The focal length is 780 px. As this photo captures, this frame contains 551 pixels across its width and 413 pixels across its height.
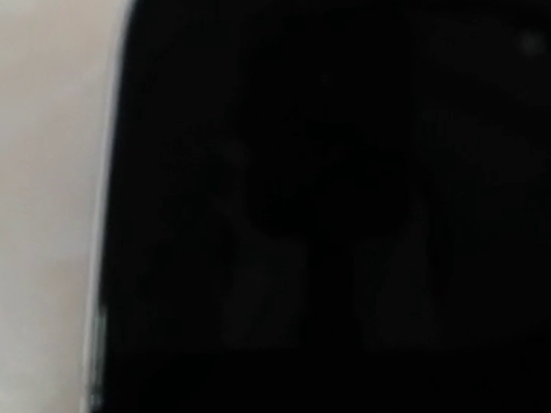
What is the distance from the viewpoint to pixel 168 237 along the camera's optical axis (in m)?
0.086

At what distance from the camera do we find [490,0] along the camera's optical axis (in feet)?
0.264

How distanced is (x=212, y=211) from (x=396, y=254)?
0.069ft

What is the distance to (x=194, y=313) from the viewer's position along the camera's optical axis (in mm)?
88

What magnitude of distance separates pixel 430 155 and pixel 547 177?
1.4cm

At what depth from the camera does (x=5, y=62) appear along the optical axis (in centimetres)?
9.0

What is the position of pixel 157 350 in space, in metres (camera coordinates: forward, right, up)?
(0.088, -0.013, -0.016)

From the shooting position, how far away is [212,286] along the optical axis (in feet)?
0.286

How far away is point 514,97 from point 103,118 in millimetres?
47

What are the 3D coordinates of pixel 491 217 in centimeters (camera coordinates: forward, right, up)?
(8.6, 2.4, -0.1)

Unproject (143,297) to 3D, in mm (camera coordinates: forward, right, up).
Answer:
(88, -15, -10)

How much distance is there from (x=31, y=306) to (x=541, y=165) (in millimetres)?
63

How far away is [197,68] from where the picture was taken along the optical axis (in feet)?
0.270

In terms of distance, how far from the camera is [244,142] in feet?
0.275

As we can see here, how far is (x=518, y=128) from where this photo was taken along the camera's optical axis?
0.084 meters

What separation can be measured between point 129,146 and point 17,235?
2.0 centimetres

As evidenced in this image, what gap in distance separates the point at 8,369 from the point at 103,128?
0.033 meters

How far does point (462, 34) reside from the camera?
0.081 m
